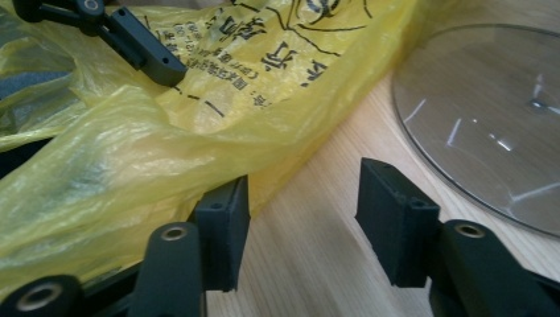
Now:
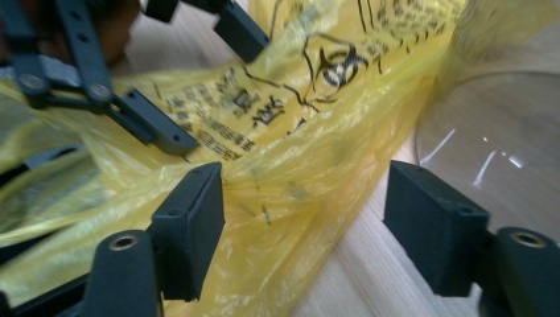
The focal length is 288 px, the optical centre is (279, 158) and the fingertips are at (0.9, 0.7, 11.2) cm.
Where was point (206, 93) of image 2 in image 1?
[195, 29]
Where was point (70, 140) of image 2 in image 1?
[59, 66]
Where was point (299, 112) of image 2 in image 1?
[281, 36]
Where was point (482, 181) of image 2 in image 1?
[454, 140]
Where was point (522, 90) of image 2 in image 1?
[500, 43]
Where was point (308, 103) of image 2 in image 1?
[291, 28]
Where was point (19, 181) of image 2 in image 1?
[8, 100]
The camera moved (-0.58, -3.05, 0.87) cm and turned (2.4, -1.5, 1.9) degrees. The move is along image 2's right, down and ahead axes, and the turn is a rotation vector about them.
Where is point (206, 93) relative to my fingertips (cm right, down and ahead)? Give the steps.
Match in image 1: (195, 29)
Lens distortion: small
Without the rotation = (195, 29) rotated by (-2.4, 1.5, -1.9) degrees = (201, 47)
Disparity in y = 47 − 93 = -46 px
Pixels from centre = 47 − 158 = -111 px
Depth = (focal length × move down − pixels from centre × move ahead) ÷ disparity = (288 × (-3.05) − (-111) × 0.87) ÷ (-46) = (-878.4 − (-96.57)) ÷ (-46) = -781.83 ÷ (-46) = 17.0 cm
Right of the camera = (x − centre x) × depth ÷ focal length = (206 − 279) × 17.0 ÷ 288 = -4.3 cm
Down from the camera = (y − centre y) × depth ÷ focal length = (93 − 158) × 17.0 ÷ 288 = -3.8 cm
Offset = (right, down, depth) − fingertips = (-4.3, -3.8, 17.0) − (0.9, 0.7, 11.2) = (-5.2, -4.5, 5.8) cm
Between the fingers? no
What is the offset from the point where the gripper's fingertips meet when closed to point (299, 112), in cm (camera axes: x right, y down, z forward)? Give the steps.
Match in image 1: (281, 36)
Lens distortion: small
Without the rotation = (281, 36) rotated by (-2.4, 1.5, -1.9) degrees = (285, 50)
Disparity in y = 50 − 112 = -62 px
Pixels from centre = 50 − 158 = -108 px
Depth = (focal length × move down − pixels from centre × move ahead) ÷ disparity = (288 × (-3.05) − (-108) × 0.87) ÷ (-62) = (-878.4 − (-93.96)) ÷ (-62) = -784.44 ÷ (-62) = 12.7 cm
Right of the camera = (x − centre x) × depth ÷ focal length = (299 − 279) × 12.7 ÷ 288 = 0.9 cm
Down from the camera = (y − centre y) × depth ÷ focal length = (112 − 158) × 12.7 ÷ 288 = -2.0 cm
Offset = (right, down, depth) − fingertips = (0.9, -2.0, 12.7) − (0.9, 0.7, 11.2) = (0.0, -2.7, 1.5) cm
Between the fingers? no
